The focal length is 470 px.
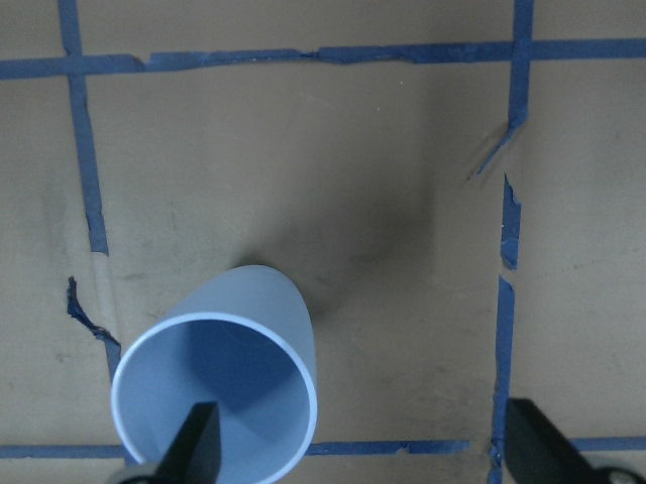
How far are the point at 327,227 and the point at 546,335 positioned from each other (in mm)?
146

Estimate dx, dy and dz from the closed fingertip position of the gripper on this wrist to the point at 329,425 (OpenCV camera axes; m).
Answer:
(-0.011, 0.058, 0.135)

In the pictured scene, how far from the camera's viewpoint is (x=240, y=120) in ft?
0.825

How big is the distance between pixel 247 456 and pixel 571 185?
8.53 inches

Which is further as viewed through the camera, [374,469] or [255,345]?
[374,469]

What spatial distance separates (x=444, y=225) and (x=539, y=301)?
7.4 centimetres

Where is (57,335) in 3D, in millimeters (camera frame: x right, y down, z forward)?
(-166, 59, 283)

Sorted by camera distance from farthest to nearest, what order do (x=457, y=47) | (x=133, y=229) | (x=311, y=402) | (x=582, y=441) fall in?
(x=582, y=441), (x=133, y=229), (x=457, y=47), (x=311, y=402)

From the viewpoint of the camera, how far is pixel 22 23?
0.242 m

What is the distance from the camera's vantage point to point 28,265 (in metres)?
0.273

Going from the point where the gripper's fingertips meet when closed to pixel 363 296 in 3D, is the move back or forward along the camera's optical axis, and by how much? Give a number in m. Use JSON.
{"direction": "forward", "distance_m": 0.115}

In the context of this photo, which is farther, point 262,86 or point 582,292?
point 582,292

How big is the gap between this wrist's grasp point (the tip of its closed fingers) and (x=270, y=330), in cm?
4.3

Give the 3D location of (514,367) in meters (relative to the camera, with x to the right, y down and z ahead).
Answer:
(0.112, 0.078, 0.283)

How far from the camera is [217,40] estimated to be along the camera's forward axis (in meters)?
0.242

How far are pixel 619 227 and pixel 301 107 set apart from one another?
190 millimetres

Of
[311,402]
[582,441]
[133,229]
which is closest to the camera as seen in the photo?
[311,402]

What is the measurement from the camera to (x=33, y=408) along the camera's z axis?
0.970ft

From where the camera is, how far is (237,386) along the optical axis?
0.821 feet

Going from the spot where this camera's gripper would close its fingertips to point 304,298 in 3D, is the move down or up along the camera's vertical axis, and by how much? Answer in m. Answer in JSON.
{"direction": "up", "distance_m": 0.025}

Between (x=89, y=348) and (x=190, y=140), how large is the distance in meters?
0.144

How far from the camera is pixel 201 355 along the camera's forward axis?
0.254 meters

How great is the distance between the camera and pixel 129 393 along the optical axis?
18.6 cm

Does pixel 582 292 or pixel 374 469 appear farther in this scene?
pixel 374 469

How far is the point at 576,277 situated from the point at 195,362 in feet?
0.719

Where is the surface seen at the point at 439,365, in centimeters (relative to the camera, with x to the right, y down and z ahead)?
(6.7, 7.7, 28.4)

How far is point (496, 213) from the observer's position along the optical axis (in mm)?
261
